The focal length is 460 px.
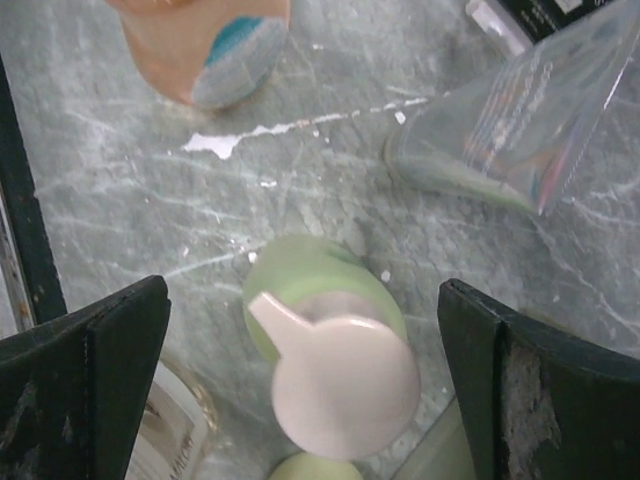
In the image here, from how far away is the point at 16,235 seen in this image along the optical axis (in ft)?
1.039

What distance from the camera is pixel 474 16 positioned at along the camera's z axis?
312 millimetres

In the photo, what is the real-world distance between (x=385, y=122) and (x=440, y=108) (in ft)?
0.306

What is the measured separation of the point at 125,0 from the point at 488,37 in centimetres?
25.6

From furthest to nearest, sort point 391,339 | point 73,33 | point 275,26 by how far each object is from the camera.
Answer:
point 73,33
point 275,26
point 391,339

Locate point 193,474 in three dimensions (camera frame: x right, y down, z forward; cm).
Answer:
(-7.0, 12.9, 25.0)

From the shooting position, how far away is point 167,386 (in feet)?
0.925

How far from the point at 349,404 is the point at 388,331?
0.026 meters

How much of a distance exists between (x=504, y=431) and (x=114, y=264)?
11.20 inches

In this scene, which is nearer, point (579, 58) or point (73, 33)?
point (579, 58)

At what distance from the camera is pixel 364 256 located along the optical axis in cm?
32.6

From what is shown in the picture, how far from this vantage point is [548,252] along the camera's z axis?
335 millimetres

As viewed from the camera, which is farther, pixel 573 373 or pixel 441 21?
pixel 441 21

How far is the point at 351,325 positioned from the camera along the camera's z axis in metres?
0.134

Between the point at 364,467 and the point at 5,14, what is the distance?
0.401 metres

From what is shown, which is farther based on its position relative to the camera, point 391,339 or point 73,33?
point 73,33

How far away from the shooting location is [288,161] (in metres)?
0.315

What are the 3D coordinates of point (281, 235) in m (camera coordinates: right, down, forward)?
(-0.027, -0.003, 0.320)

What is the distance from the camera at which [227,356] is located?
0.326 metres

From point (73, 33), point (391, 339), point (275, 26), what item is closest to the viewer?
point (391, 339)

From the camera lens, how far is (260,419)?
0.333 metres

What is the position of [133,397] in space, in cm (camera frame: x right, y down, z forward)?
(-5.0, 4.2, 12.3)

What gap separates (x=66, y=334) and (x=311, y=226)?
0.233m
